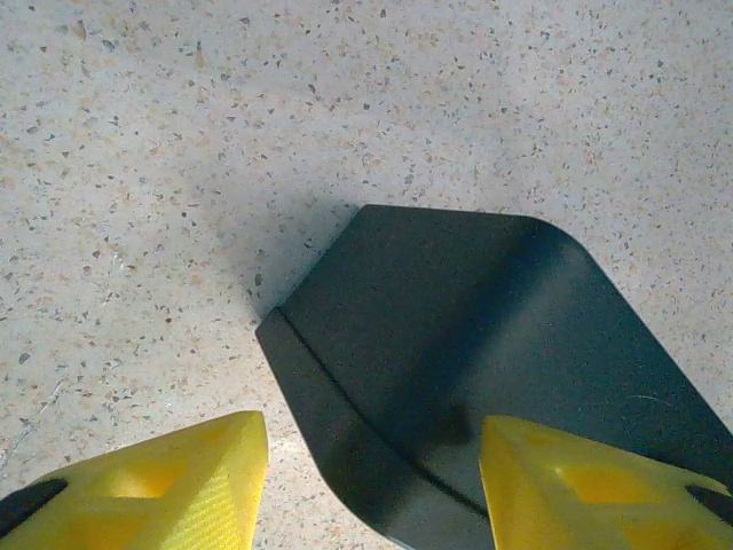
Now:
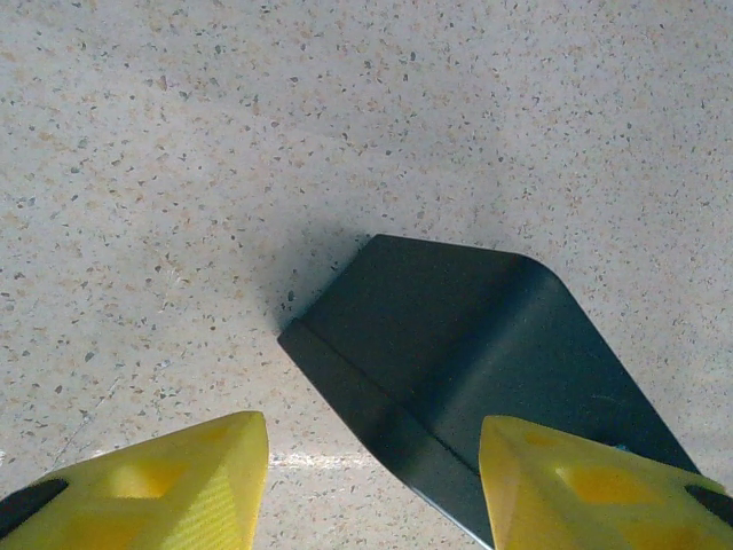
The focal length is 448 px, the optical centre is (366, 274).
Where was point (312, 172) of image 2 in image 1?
[274, 133]
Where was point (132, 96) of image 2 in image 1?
[43, 48]
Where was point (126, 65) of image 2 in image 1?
[31, 9]
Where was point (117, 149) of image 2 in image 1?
[31, 114]
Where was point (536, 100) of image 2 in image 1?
[545, 36]
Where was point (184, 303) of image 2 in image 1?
[132, 292]
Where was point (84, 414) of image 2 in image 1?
[24, 422]
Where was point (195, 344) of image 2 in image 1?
[149, 339]
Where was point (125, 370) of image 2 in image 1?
[68, 372]
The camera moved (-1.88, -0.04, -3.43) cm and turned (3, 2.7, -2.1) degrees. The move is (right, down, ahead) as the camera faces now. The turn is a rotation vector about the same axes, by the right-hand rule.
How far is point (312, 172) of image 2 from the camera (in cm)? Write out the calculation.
Match in image 1: (274, 133)
Lens distortion: small
With the camera's turn undone = (274, 133) rotated by (-3, -2.7, 2.1) degrees = (258, 153)
Disparity in x = 258 - 312 = -54 px
Pixels from centre = 258 - 366 = -108 px
Depth = (focal length * move right - pixels from centre * move ahead) / disparity = (448 * (-1.88) - (-108) * (-3.43)) / (-54) = (-842.24 - 370.44) / (-54) = -1212.68 / (-54) = 22.5 cm
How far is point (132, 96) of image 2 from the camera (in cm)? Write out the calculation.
Match in image 1: (43, 48)
Lens distortion: small
With the camera's turn undone = (43, 48) rotated by (-3, -2.7, 2.1) degrees = (27, 57)
Disparity in x = 27 - 132 = -105 px
Pixels from centre = 27 - 366 = -339 px
Depth = (focal length * move right - pixels from centre * move ahead) / disparity = (448 * (-1.88) - (-339) * (-3.43)) / (-105) = (-842.24 - 1162.77) / (-105) = -2005.01 / (-105) = 19.1 cm
